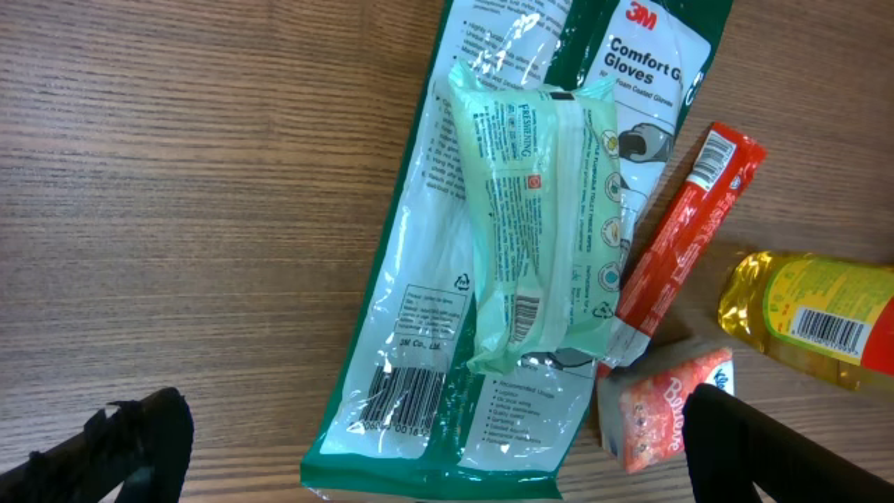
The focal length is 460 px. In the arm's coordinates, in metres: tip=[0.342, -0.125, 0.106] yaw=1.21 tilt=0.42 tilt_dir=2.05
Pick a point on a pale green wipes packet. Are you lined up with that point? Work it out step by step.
Pale green wipes packet: at (538, 137)
Where the gripper would land: (377, 295)
Gap right in the picture ≈ 0.061 m
Gap up in the picture ≈ 0.066 m
Picture right, in the arm's axes = (cos(yaw), sin(yaw)) = (cos(1.21), sin(1.21)) = (0.353, 0.936)
Picture up, in the arm's axes = (-sin(yaw), cos(yaw)) = (-0.936, 0.353)
Move = gap right * picture right + gap up * picture up = 0.061 * (0.353, 0.936) + 0.066 * (-0.936, 0.353) = (-0.040, 0.080) m
Target = tip + move = (0.342, -0.125) + (-0.040, 0.080) = (0.302, -0.045) m
Length of the move = sqrt((-0.040)^2 + 0.080^2) = 0.089 m
Lined up (within 0.02 m)? 0.089 >= 0.02, so no
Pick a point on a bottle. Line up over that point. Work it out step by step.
Bottle: at (805, 302)
Where the gripper would land: (377, 295)
Gap right in the picture ≈ 0.218 m
Gap up in the picture ≈ -0.012 m
Picture right, in the arm's axes = (cos(yaw), sin(yaw)) = (cos(1.21), sin(1.21)) = (0.353, 0.936)
Picture up, in the arm's axes = (-sin(yaw), cos(yaw)) = (-0.936, 0.353)
Move = gap right * picture right + gap up * picture up = 0.218 * (0.353, 0.936) + (-0.012) * (-0.936, 0.353) = (0.088, 0.200) m
Target = tip + move = (0.342, -0.125) + (0.088, 0.200) = (0.430, 0.075) m
Length of the move = sqrt(0.088^2 + 0.200^2) = 0.219 m
Lined up to begin with (within 0.02 m)? 0.219 >= 0.02, so no
